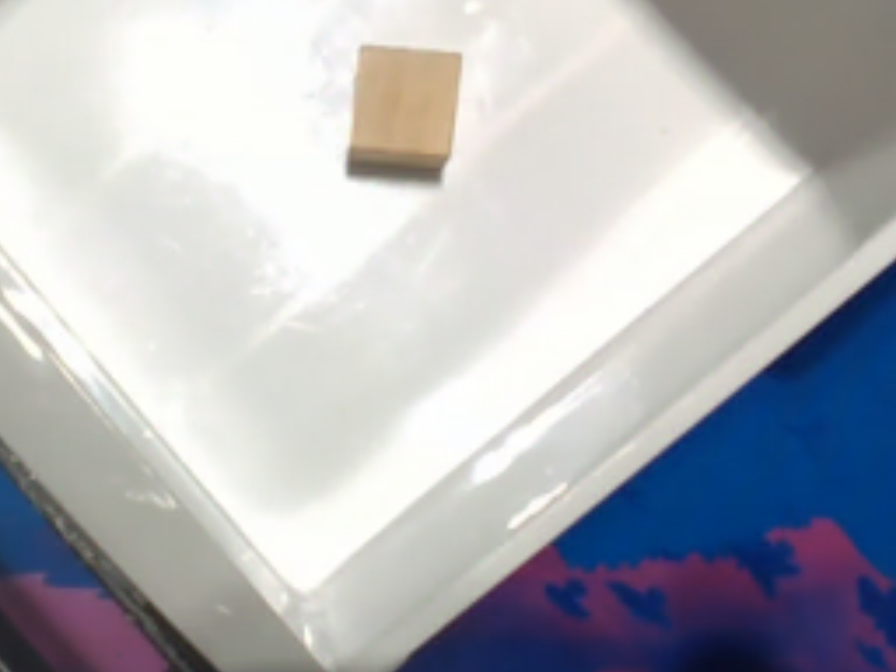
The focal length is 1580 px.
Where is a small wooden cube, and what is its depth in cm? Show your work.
Pixel: (411, 78)
Opposite edges: (402, 169), (409, 50)
Size in the image = sqrt((409 - 402)^2 + (169 - 50)^2) = 119 px
Physical size: about 2.2 cm
Depth = focal length * physical size / size in the image = 1580 * 2.2 / 119 = 29.2 cm
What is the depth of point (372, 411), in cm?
32.2
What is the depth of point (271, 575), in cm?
32.0
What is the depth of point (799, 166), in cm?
31.8
